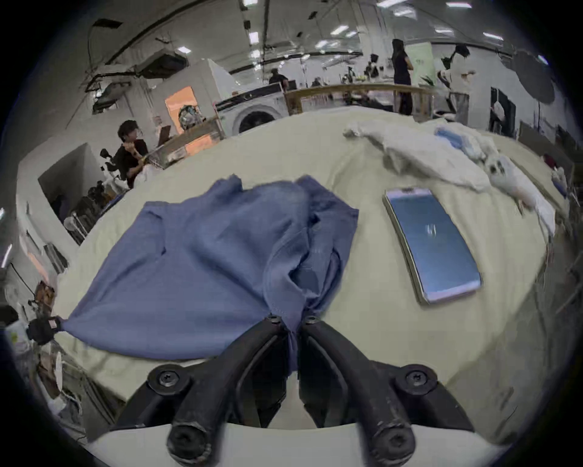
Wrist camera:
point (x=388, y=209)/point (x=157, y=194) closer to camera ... point (x=388, y=209)
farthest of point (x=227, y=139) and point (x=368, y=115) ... point (x=227, y=139)
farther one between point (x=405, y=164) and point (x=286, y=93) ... point (x=286, y=93)
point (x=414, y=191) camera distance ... 18.2 centimeters
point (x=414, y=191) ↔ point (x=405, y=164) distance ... 7.4 centimeters
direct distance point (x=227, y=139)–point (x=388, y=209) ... 90.8 centimeters
